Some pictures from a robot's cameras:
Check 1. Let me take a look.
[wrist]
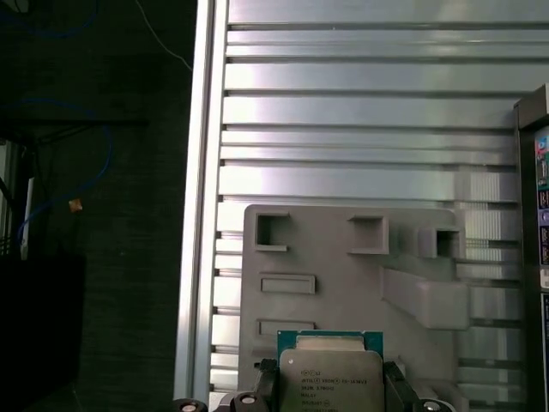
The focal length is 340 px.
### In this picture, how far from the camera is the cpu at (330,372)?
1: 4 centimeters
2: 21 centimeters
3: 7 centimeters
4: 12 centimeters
4

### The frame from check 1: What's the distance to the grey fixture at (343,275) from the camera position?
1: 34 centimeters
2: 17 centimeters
1

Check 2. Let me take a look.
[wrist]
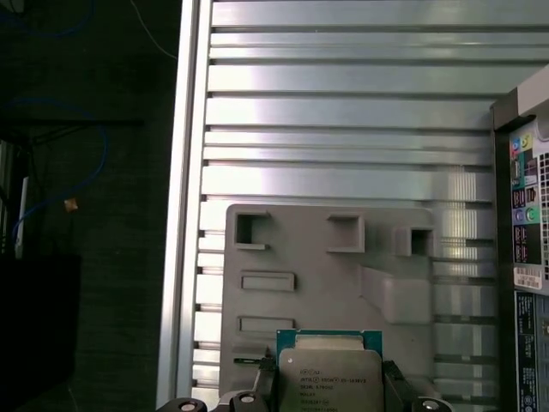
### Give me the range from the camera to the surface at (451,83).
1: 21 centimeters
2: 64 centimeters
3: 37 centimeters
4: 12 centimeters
3

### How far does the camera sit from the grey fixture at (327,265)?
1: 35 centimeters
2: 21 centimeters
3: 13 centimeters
1

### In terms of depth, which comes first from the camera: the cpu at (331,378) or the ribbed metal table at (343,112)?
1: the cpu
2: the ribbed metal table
1

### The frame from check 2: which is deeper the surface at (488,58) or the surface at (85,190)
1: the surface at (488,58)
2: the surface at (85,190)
2

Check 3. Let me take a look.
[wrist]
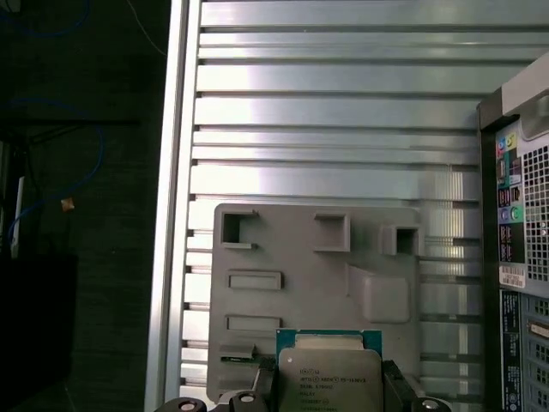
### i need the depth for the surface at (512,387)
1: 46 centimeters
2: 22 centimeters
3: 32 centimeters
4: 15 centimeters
3

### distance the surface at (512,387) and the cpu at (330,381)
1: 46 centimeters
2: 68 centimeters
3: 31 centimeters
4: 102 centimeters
3

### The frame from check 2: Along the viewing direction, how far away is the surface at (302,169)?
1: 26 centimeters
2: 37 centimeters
2

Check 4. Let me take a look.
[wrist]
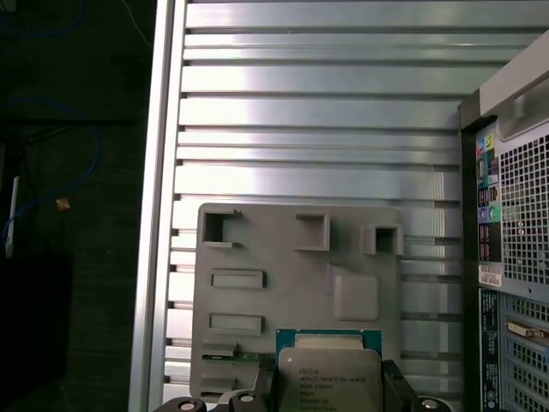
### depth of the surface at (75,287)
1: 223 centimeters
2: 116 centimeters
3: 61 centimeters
2

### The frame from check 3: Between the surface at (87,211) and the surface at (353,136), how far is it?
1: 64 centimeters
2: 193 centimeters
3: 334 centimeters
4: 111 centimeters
4

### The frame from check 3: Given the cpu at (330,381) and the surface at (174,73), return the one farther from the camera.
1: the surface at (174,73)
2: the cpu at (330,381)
1

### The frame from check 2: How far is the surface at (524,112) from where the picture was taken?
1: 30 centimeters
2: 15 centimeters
1

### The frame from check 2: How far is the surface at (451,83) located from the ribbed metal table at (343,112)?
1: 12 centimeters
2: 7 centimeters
1

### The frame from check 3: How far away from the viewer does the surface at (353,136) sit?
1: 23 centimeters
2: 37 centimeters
2

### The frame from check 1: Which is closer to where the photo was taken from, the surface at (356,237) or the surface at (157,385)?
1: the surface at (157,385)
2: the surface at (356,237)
2

